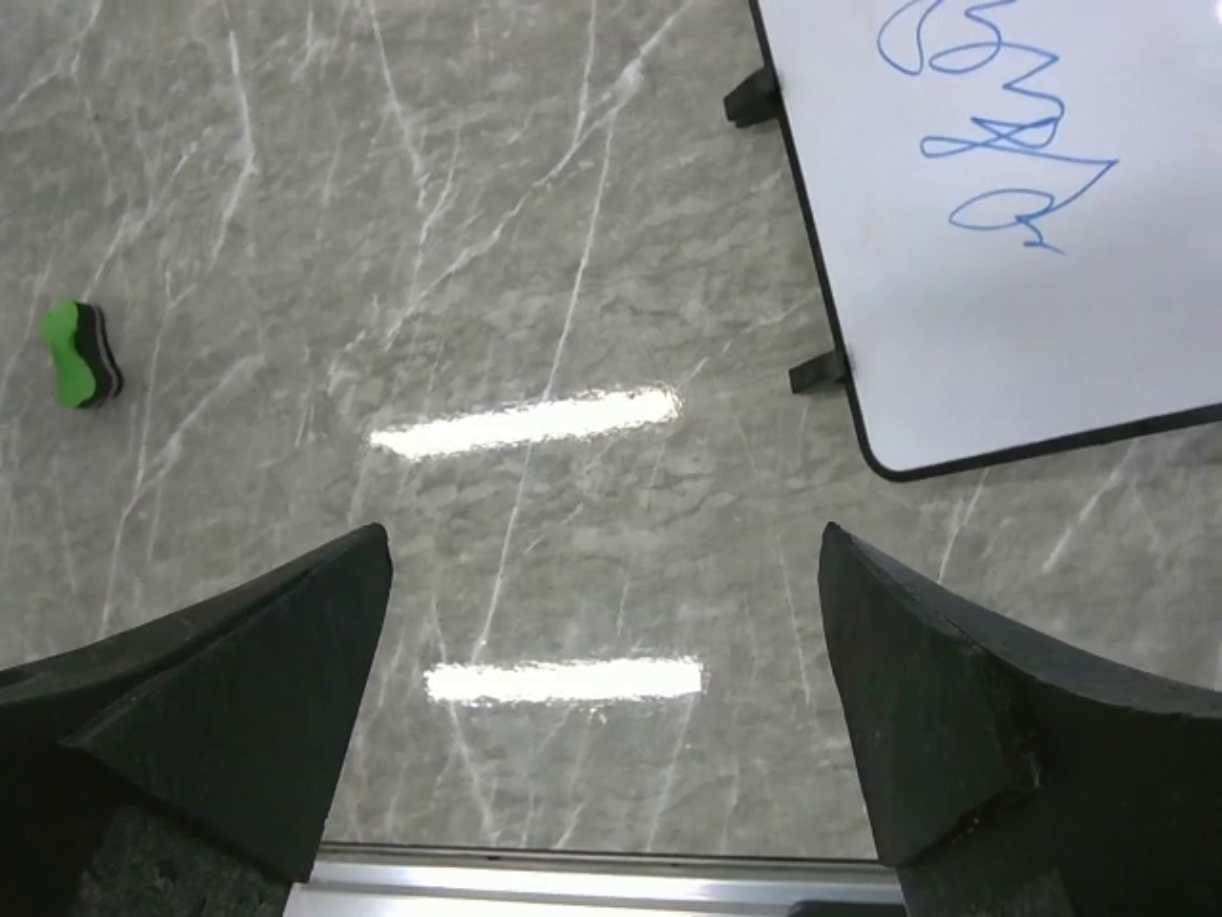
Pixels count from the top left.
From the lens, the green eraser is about 50.8 cm away.
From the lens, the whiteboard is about 28.8 cm away.
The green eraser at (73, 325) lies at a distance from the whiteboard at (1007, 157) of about 57.1 cm.
